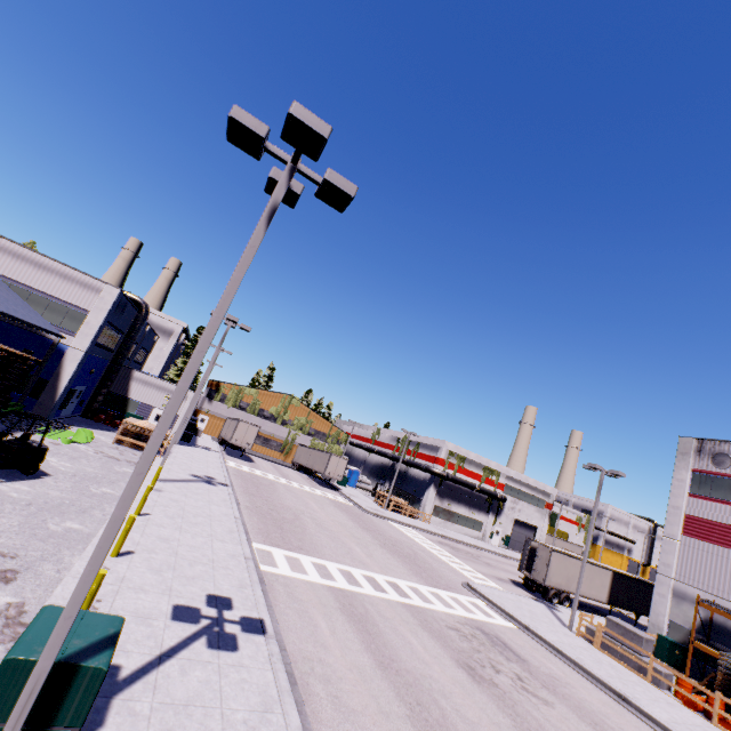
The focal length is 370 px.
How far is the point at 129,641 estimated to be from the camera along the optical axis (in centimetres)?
769

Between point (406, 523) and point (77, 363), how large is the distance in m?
33.5

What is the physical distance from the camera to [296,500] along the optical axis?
1209 inches

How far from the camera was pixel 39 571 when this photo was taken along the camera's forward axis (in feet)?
29.7

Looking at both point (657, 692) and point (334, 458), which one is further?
point (334, 458)

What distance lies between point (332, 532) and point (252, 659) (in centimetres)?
1665

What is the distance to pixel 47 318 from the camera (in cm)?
2491

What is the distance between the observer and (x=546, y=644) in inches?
719

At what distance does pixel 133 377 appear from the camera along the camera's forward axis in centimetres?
3341

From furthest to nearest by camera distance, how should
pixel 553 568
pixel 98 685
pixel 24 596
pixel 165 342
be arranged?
pixel 165 342 → pixel 553 568 → pixel 24 596 → pixel 98 685

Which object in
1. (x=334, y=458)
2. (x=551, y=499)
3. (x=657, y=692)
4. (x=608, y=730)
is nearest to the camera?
(x=608, y=730)

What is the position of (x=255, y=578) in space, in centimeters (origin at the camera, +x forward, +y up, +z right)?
(1276, -744, -385)

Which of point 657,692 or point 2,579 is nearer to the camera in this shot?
point 2,579

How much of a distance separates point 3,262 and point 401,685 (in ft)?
107

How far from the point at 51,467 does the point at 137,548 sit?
8.32 meters

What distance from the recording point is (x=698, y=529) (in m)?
24.9

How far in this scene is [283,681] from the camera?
27.0 ft

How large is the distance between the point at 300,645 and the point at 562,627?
1939 centimetres

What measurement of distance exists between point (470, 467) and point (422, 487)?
744 cm

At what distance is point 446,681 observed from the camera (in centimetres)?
1142

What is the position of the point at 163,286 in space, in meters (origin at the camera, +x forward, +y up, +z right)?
(72.56, 15.76, -40.02)

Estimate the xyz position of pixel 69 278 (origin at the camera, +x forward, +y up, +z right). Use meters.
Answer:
(25.44, 6.08, -20.63)

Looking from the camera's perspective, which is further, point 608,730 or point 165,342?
point 165,342
